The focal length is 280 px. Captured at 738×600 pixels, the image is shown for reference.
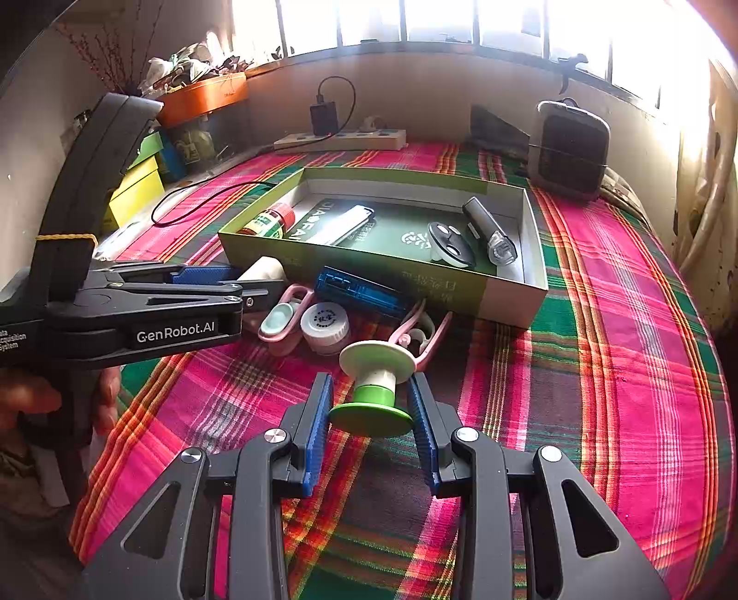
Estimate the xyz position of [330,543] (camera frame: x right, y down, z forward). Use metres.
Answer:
(-0.016, 0.100, 0.091)

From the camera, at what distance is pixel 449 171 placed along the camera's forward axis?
1.099ft

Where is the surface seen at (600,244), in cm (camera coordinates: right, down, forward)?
(25.3, -7.1, 22.5)

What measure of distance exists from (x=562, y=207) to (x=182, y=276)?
15.80 inches

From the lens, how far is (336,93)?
0.47 meters

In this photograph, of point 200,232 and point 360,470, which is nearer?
point 360,470

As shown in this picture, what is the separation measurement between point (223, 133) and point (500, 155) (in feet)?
1.95

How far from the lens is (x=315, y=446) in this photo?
7.7cm

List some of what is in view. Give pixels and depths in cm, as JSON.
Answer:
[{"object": "orange tray", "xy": [203, 94], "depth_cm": 37.7}, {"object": "green box", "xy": [508, 295], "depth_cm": 14.9}]

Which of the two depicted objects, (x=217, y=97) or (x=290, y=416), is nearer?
(x=290, y=416)

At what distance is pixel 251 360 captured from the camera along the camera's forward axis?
161mm

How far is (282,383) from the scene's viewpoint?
0.491 feet

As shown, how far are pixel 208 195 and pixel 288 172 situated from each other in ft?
0.45

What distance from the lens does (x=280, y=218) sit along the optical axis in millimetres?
227

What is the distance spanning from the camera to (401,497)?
105 millimetres

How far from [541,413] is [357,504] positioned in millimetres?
103

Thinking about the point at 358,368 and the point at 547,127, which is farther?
the point at 547,127

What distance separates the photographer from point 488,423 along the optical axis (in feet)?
0.41
